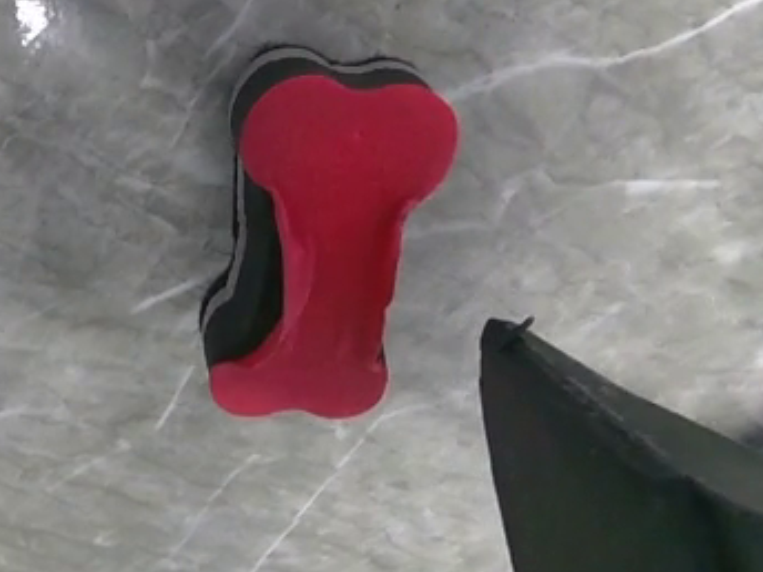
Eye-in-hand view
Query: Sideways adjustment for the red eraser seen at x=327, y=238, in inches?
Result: 0.6 inches to the right
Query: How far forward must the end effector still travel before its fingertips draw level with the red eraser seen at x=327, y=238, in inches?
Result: 0.7 inches
